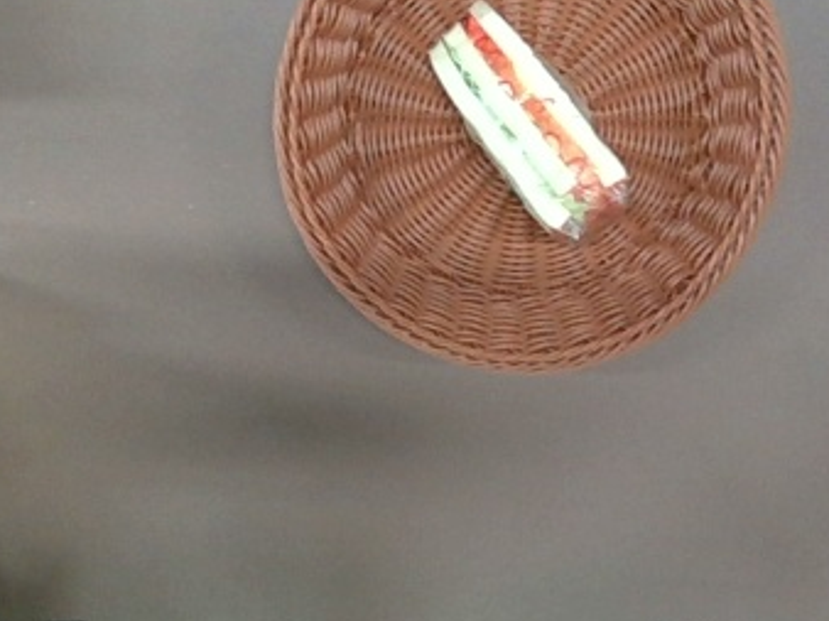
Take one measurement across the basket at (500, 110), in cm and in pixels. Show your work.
Actual size ≈ 29.1 cm
Edges: (275, 110), (788, 110)
Size in pixels = 788 - 275 = 513 px
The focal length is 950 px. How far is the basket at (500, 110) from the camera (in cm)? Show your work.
Depth = focal length · actual size / size in pixels = 950 · 29.1 / 513 = 53.9 cm
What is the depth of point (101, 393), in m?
0.662
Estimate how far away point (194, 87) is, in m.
0.599
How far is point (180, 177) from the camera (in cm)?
61.6
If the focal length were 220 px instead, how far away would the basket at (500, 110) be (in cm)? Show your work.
Depth = focal length · actual size / size in pixels = 220 · 29.1 / 513 = 12.5 cm
